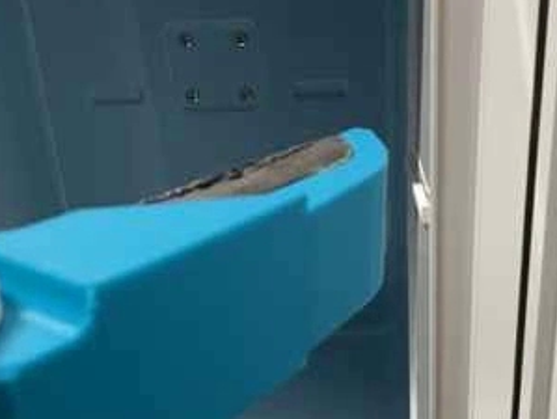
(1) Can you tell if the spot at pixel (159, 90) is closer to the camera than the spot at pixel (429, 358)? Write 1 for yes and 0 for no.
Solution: 0
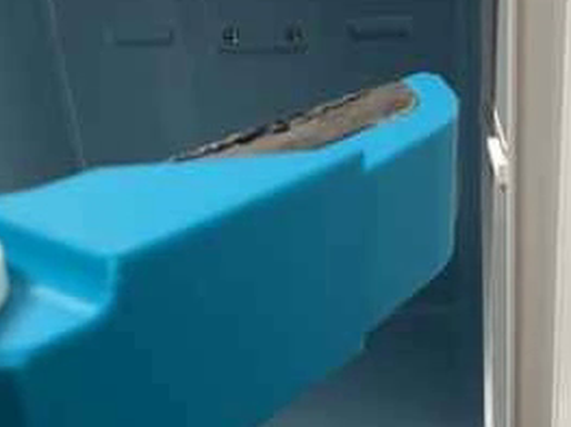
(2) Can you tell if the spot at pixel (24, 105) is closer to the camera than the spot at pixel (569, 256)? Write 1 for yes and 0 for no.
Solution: 0
